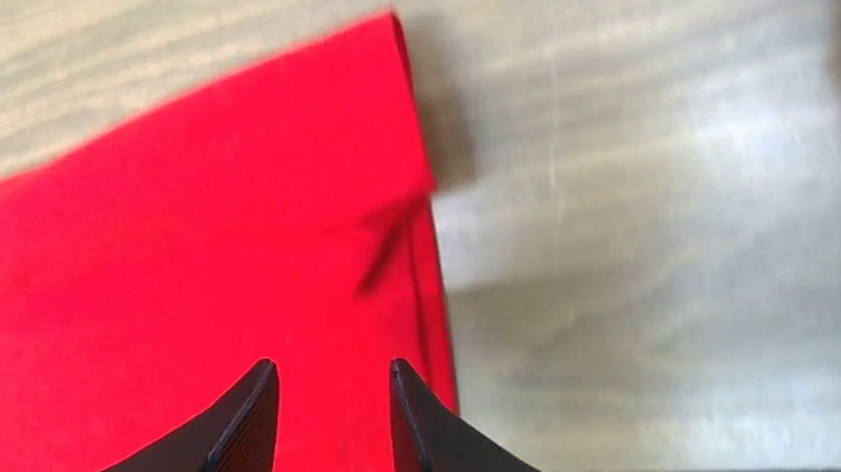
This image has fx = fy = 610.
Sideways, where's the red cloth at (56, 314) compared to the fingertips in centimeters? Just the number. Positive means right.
-11.3
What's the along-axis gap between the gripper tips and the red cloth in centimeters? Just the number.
7.0
